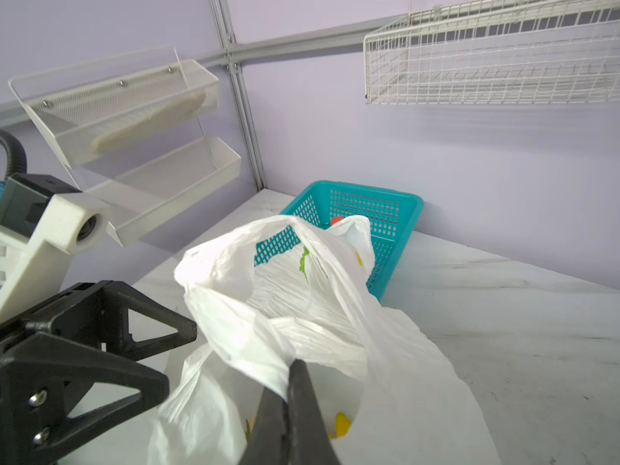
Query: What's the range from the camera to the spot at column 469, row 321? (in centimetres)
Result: Close to 45.9 centimetres.
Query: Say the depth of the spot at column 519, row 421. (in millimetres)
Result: It's 355 millimetres away.
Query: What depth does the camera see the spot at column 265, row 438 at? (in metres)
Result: Estimated at 0.062 metres.
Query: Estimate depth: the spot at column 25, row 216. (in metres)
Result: 0.134 metres or so.
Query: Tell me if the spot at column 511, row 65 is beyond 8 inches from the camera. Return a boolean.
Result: True
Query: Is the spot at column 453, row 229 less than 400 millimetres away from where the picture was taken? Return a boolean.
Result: False
